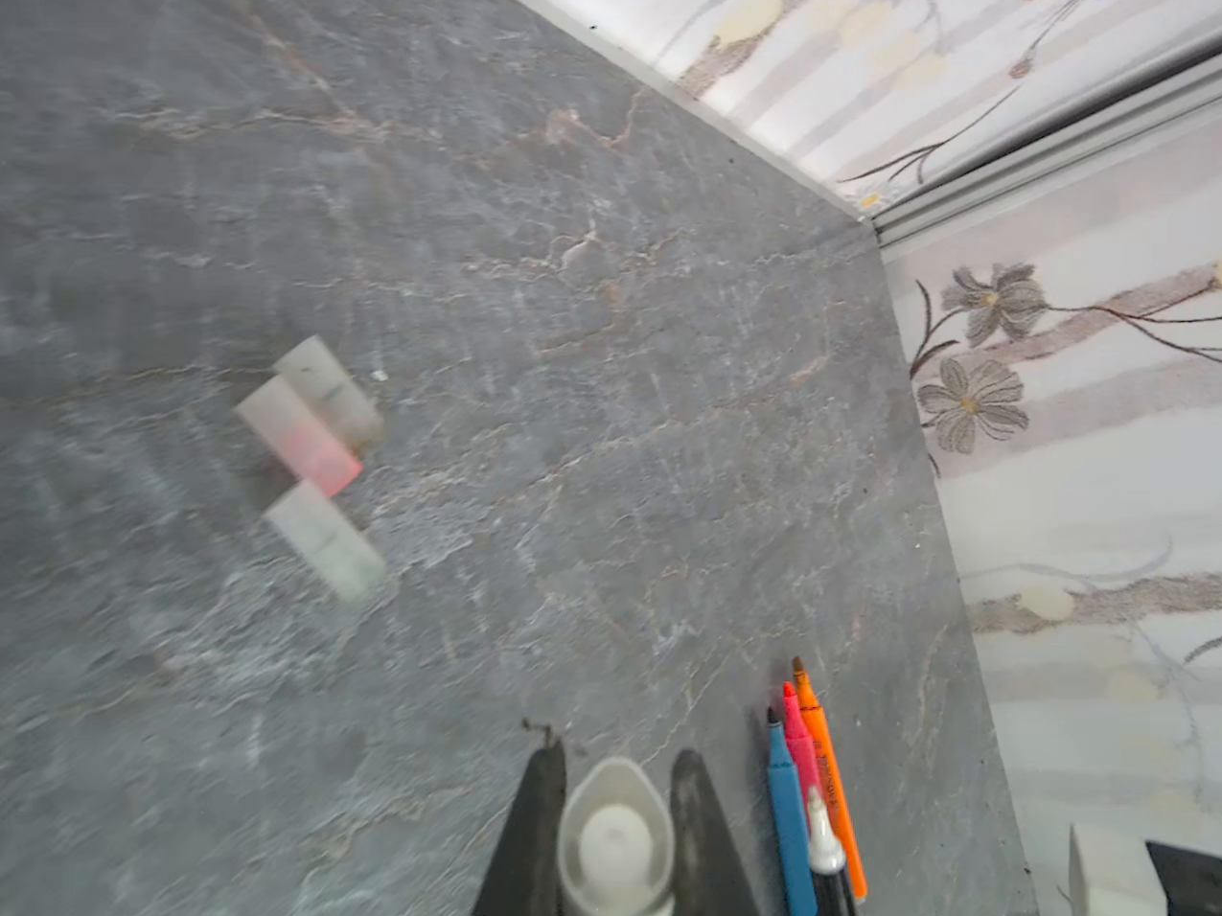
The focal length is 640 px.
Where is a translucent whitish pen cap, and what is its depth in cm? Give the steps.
Position in the image: (613, 853)
Edges: (559, 875), (671, 875)
Apparent span = 671 - 559 = 112 px
True span ≈ 1.2 cm
Distance = focal length * true span / apparent span = 640 * 1.2 / 112 = 6.9 cm
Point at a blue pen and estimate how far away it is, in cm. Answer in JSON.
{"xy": [786, 789], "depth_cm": 31.3}
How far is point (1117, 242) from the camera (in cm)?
62.1
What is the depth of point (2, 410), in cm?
14.9
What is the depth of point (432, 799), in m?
0.20
